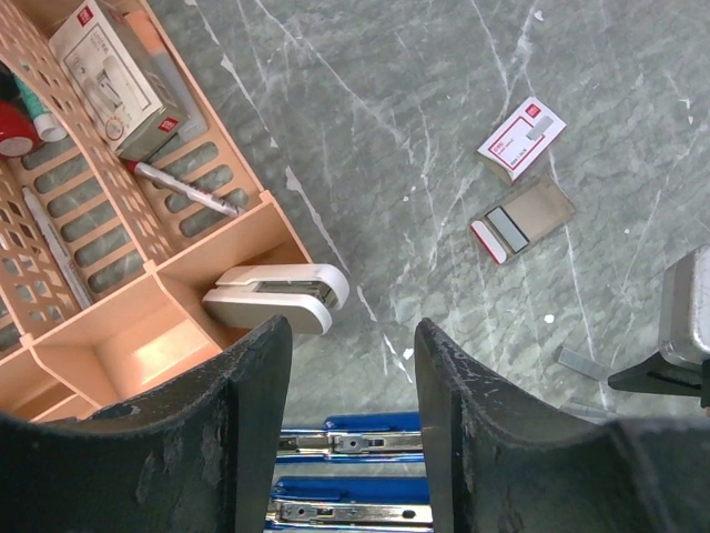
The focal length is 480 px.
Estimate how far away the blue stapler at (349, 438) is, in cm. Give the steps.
Real size ≈ 3.3 cm
Edge pixels: (349, 415), (350, 462)
Apparent size = √((350 - 349)² + (462 - 415)²) = 47 px
Depth = focal length × real size / apparent size = 480 × 3.3 / 47 = 33.7 cm
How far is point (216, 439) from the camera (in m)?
0.078
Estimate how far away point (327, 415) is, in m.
0.351
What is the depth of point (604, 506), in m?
0.038
